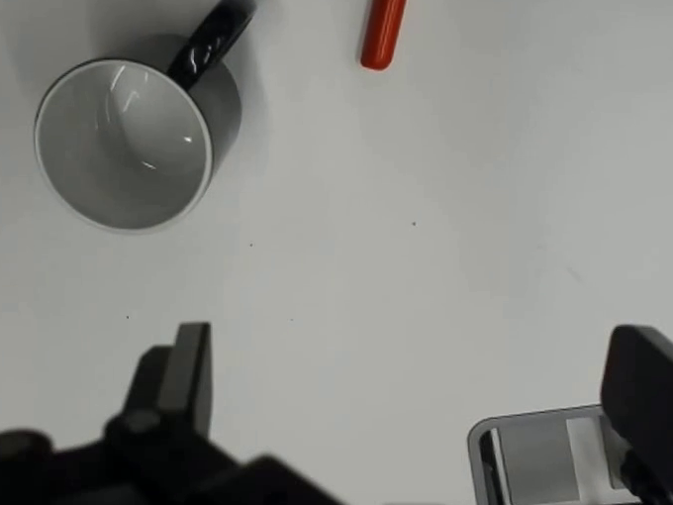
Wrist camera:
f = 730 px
Now find how far the cup at pixel (140,130) is from the table at pixel (350,234). Reply in plain English.
Answer:
The distance is about 13.8 centimetres.
Now find how far the point at (394,152) is from the point at (506,240). Reply in plain English.
Answer:
The distance is about 8.5 centimetres.
Now find how far the point at (530,405) is from the point at (433,228). Reply in plain English.
Answer:
The distance is about 13.9 centimetres.
Now find how far the point at (145,198) is from the point at (386,382). Reply in plain English.
Answer:
The distance is about 19.9 centimetres.
I'm checking: the cup at pixel (140,130) further than 17 centimetres from the camera? Answer yes or no.
Answer:
Yes.
